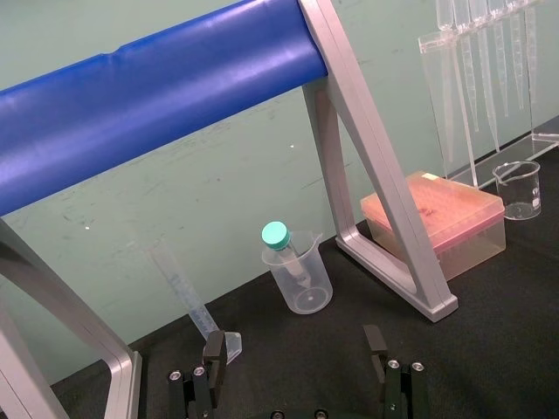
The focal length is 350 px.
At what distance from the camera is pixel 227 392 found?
0.302 meters

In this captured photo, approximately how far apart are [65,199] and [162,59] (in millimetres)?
479

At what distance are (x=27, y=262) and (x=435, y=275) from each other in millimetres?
339

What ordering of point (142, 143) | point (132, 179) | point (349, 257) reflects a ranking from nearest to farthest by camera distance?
point (142, 143) → point (349, 257) → point (132, 179)

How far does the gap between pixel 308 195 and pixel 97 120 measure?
0.512 m

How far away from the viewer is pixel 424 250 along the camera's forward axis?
10.06 inches

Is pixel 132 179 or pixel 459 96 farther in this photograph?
pixel 132 179

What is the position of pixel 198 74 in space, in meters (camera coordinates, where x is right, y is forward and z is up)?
(-0.060, 0.246, 0.096)

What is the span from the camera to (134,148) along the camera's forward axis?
0.801 ft

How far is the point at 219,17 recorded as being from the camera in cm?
24.4

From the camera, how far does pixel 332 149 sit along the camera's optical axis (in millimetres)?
337

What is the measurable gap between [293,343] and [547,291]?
0.207 m

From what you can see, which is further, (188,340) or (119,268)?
(119,268)

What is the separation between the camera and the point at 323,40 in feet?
0.795

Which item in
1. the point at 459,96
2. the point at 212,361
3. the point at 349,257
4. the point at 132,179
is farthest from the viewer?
the point at 132,179

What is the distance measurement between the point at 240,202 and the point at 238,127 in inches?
5.77

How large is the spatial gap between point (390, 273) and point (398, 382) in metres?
0.200

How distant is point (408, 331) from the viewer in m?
0.279

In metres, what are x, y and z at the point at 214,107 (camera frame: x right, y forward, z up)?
(-0.049, 0.249, 0.074)

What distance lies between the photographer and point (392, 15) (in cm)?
63.6

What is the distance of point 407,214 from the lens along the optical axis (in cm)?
25.0

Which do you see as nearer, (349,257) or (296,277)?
(296,277)

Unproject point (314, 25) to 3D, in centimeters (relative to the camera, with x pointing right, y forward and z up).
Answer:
(2.3, 24.2, 13.0)
